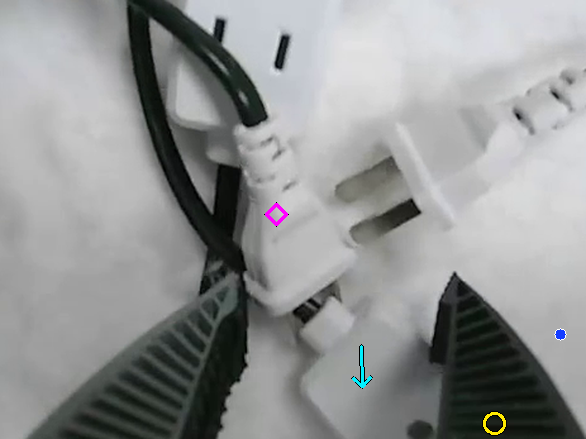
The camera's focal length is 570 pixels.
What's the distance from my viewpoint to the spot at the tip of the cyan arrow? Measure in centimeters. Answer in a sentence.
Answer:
Looking through the camera, the spot at the tip of the cyan arrow is about 11.3cm away.
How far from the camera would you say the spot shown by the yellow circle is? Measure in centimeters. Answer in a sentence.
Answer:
From where the picture was taken, the spot shown by the yellow circle is about 8.1cm away.
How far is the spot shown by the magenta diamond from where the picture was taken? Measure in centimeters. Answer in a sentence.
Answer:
The estimated depth of the spot shown by the magenta diamond from the camera is 9.8cm.
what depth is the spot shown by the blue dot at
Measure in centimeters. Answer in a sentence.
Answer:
Relative to the camera, the spot shown by the blue dot sits at a depth of 12.8cm.
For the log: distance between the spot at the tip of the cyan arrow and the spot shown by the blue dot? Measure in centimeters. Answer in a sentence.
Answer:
As the crow flies, the spot at the tip of the cyan arrow to the spot shown by the blue dot is 4.8cm.
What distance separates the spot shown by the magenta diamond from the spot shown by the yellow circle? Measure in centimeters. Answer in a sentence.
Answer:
From the spot shown by the magenta diamond to the spot shown by the yellow circle it is 4.5cm.
